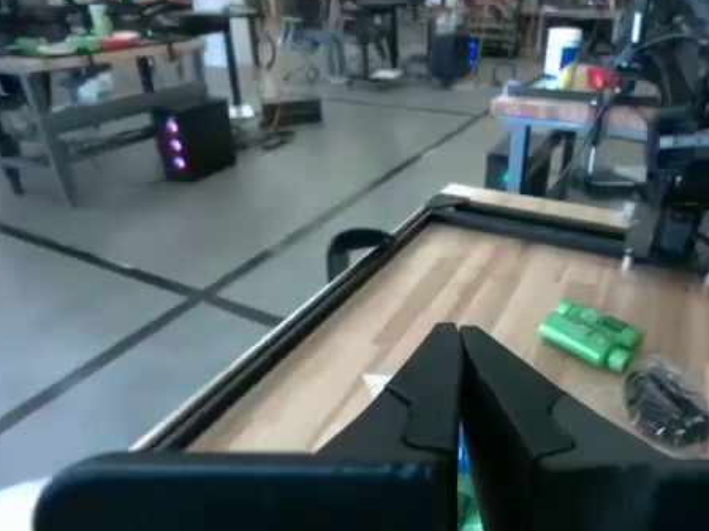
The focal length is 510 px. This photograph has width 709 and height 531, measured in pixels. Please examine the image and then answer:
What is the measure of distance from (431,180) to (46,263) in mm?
2409

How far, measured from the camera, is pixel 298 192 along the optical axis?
3.612 metres

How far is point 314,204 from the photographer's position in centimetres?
339.8

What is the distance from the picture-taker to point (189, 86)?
3.892 m

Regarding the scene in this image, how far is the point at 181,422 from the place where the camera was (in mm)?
470

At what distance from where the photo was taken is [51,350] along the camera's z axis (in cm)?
212.1

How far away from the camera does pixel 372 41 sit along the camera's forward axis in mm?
6300

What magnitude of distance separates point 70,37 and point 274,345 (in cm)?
366.8

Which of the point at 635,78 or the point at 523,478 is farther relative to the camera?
the point at 635,78

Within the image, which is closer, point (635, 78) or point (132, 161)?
point (635, 78)

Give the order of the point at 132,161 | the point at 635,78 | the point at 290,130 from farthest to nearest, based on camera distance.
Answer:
the point at 290,130 > the point at 132,161 > the point at 635,78

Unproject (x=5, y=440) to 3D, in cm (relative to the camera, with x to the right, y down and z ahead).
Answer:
(-108.0, 54.6, 170.8)

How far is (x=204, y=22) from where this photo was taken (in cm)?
402.2

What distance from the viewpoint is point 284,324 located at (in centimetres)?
59.1

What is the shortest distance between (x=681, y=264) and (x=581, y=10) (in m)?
5.876

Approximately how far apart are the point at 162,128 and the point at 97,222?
0.884 m

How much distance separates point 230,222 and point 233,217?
0.271 ft

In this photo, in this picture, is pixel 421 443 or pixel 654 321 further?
pixel 654 321

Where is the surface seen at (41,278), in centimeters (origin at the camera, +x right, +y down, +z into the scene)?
(-150.3, 6.6, 264.5)

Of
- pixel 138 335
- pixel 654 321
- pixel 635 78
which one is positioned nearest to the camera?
pixel 654 321

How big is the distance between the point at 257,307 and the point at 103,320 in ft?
2.075

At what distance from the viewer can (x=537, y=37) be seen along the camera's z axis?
5.789m

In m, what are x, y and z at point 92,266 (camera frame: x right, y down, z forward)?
(-1.315, 0.005, 2.743)
